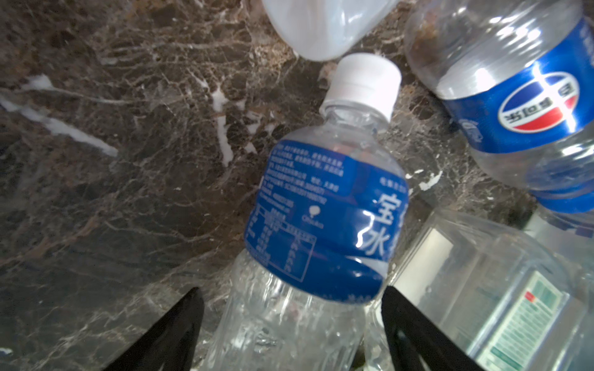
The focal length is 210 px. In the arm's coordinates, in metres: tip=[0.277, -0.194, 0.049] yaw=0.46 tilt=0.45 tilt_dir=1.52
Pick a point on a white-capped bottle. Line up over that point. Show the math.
White-capped bottle: pixel (324, 218)
Where the gripper would land: (275, 260)
Offset right in the picture ~ 0.006 m
Offset up in the picture ~ 0.041 m
Picture right, in the arm's axes = (cos(yaw), sin(yaw)) = (cos(0.46), sin(0.46)) = (0.896, 0.444)
Picture up, in the arm's axes = (-sin(yaw), cos(yaw)) = (-0.444, 0.896)
Move = offset right * picture right + offset up * picture up = 0.006 * (0.896, 0.444) + 0.041 * (-0.444, 0.896) = (-0.013, 0.039) m
Target = tip + move = (0.277, -0.194) + (-0.013, 0.039) = (0.264, -0.155) m
Distance to move = sqrt((-0.013)**2 + 0.039**2) = 0.041 m
Lined up to begin with (within 0.02 m)? 0.041 >= 0.02, so no
